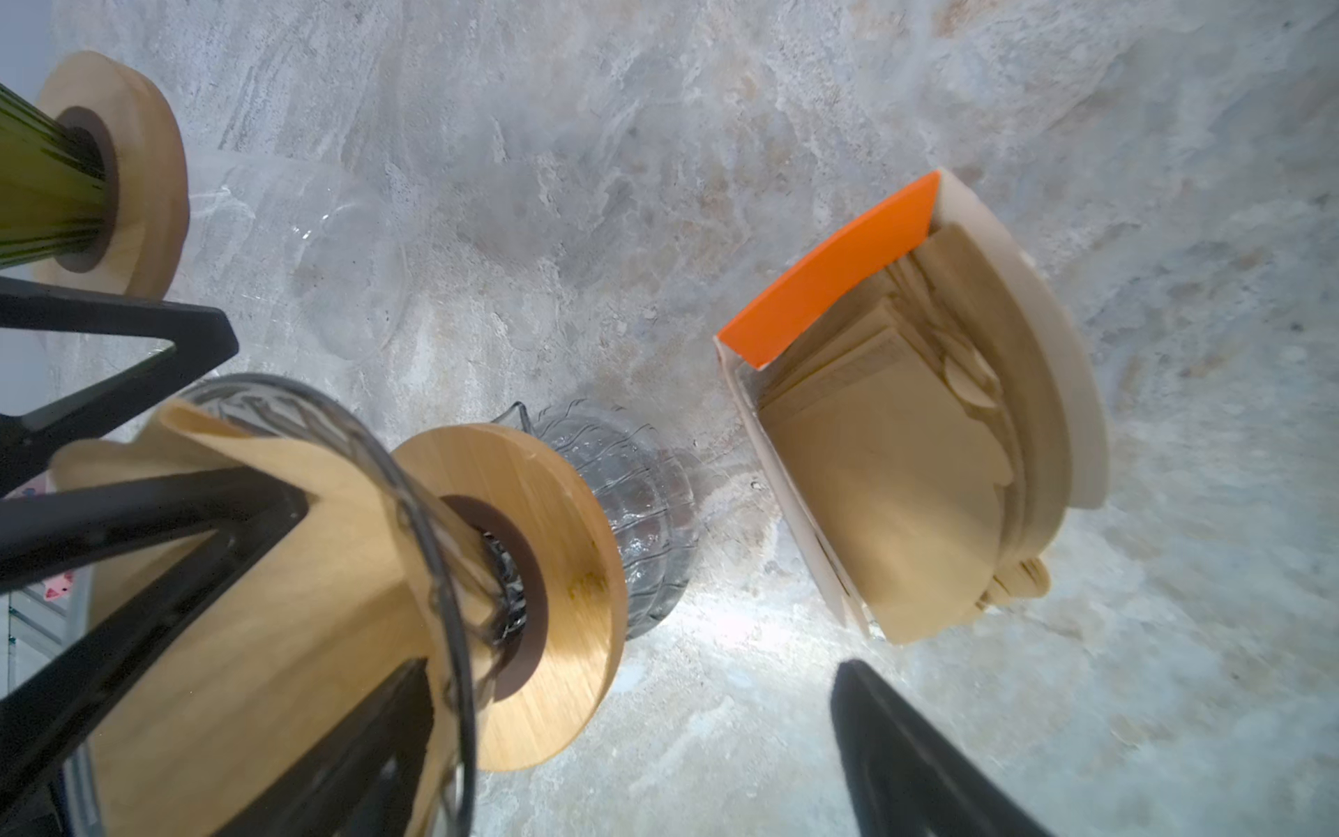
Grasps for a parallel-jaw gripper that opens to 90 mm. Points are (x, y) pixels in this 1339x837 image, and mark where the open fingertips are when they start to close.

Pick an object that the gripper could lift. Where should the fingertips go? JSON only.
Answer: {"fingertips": [[734, 462], [1060, 296]]}

